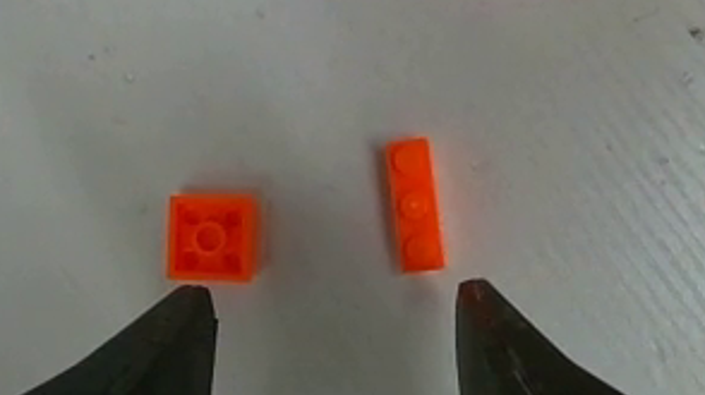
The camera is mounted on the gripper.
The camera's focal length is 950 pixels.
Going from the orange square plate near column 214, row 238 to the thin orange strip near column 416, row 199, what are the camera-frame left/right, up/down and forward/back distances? Right by 3.7cm; up by 0.7cm; back by 0.9cm
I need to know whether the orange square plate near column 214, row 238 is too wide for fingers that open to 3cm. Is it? No
